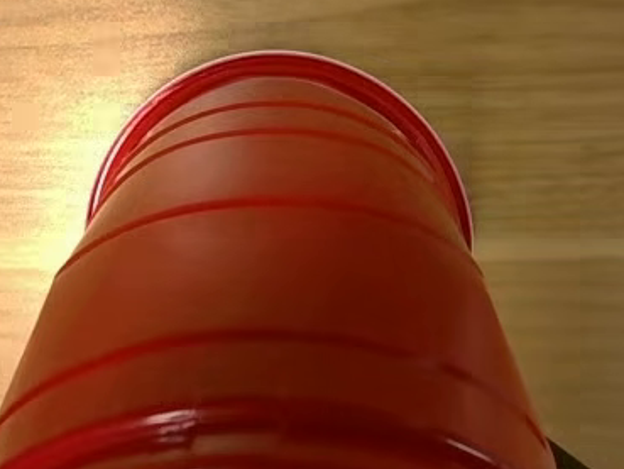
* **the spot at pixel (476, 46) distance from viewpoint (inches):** 5.8
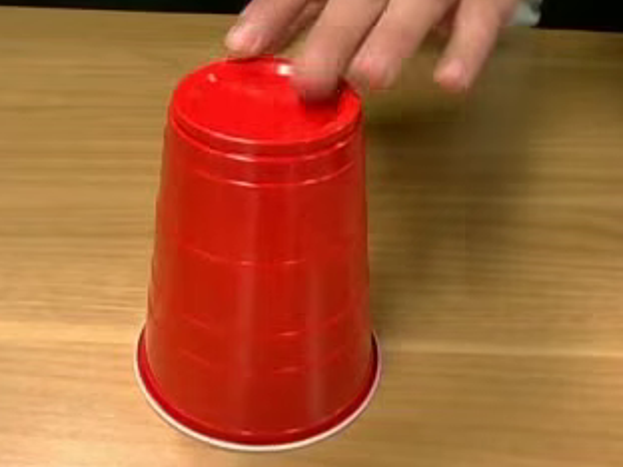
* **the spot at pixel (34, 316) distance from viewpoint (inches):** 12.7
